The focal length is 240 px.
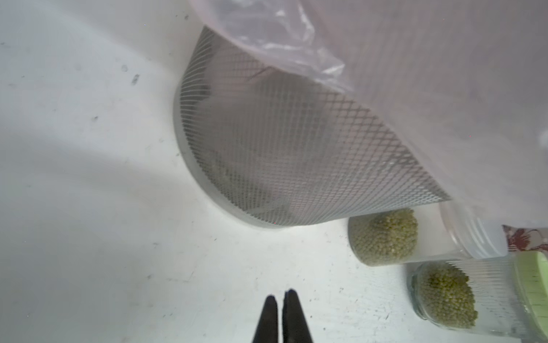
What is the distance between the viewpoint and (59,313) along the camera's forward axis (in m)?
0.132

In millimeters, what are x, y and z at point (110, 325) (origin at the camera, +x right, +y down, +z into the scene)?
(-93, 82, 143)

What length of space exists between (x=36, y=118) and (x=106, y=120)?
3.6cm

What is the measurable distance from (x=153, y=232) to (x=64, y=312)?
0.184ft

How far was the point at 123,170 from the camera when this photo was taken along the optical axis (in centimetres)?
17.1

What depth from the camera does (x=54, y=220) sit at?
5.59 inches

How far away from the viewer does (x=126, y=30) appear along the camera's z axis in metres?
0.204

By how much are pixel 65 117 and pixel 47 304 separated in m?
0.103

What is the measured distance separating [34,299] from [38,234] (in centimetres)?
3.1

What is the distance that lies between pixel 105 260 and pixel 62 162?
0.203 feet

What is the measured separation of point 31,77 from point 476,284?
0.429m

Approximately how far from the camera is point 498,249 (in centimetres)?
20.6

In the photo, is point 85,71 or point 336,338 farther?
point 336,338

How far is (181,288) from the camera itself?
17.0 cm

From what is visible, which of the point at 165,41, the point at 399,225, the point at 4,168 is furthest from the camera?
the point at 399,225

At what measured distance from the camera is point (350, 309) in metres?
0.259

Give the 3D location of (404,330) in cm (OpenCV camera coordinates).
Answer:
(15.9, 18.1, 30.1)

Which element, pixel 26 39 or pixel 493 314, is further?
pixel 493 314

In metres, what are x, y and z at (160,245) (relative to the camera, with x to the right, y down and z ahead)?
(-0.078, 0.047, 0.171)

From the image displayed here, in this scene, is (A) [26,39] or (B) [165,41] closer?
(A) [26,39]

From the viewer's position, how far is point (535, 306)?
23.0 cm

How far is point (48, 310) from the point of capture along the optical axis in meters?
0.130

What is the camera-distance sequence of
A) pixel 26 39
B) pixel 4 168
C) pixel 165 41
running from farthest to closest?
pixel 165 41 > pixel 26 39 > pixel 4 168
